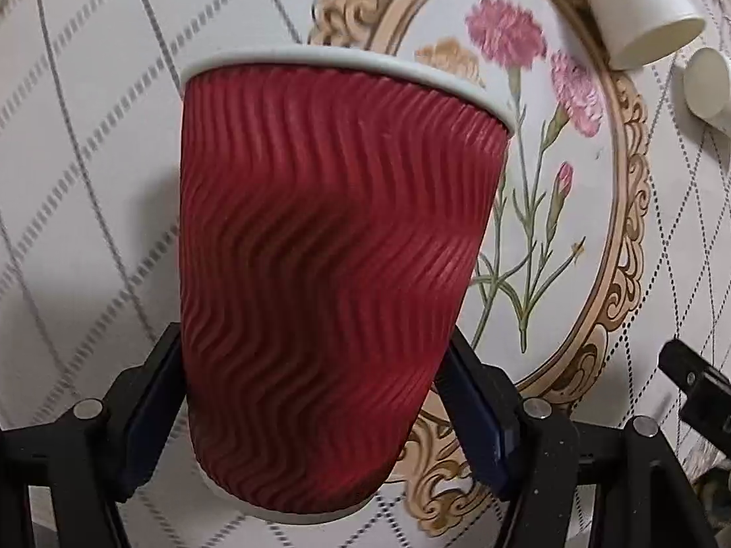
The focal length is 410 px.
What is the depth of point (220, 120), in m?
0.070
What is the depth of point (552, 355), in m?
0.172
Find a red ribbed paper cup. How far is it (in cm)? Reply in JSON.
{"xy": [334, 260], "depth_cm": 6.8}
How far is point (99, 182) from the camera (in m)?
0.160
